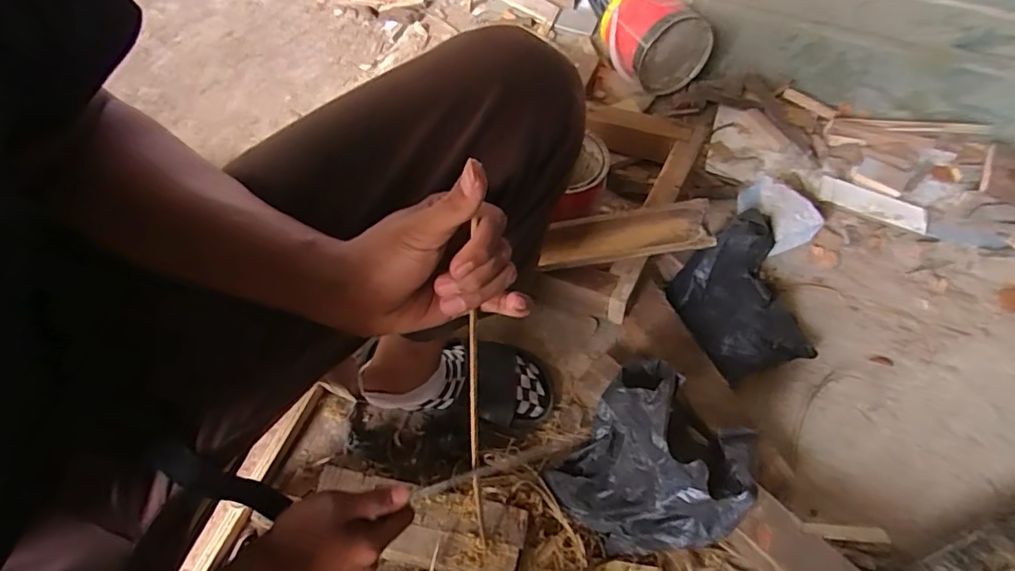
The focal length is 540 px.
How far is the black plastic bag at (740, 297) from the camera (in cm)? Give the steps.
Edge pixels: (730, 220), (781, 364)
True span ~ 22.8 cm
Span in the image = sqrt((781 - 730)**2 + (364 - 220)**2) = 153 px
Depth = focal length * true span / span in the image = 540 * 22.8 / 153 = 80.5 cm
